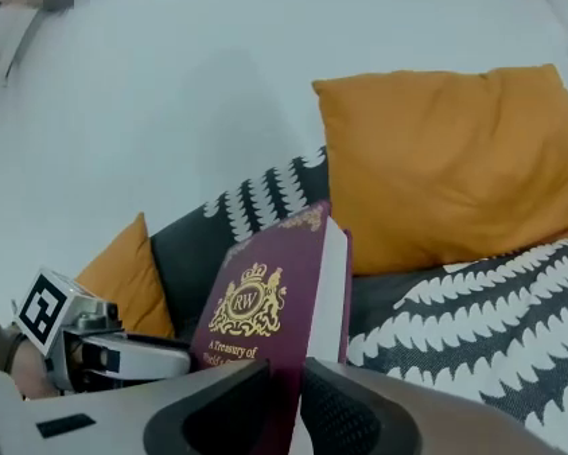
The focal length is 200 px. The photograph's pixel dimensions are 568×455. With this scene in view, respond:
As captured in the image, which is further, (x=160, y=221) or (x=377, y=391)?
(x=160, y=221)

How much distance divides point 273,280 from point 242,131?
0.673m

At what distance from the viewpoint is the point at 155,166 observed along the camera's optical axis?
666 millimetres

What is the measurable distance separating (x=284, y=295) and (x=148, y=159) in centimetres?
78.4

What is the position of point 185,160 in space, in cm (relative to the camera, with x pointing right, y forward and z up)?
(-34.5, 67.6, 24.2)

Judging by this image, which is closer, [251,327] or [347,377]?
[347,377]

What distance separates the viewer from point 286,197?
42.4 cm

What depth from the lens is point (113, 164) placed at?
0.651m

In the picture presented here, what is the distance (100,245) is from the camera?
705mm

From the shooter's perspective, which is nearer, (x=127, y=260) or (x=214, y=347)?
(x=214, y=347)

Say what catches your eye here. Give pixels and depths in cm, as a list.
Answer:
- book [277,322]: 11.4 cm

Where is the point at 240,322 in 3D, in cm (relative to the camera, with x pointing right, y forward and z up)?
(-3.1, 13.2, -6.7)

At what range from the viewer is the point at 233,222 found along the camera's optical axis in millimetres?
453

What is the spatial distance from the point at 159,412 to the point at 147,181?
819 mm

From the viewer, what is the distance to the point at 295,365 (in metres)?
0.095

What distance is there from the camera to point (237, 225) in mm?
450

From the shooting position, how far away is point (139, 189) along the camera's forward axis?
2.225 ft

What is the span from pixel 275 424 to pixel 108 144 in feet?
3.188
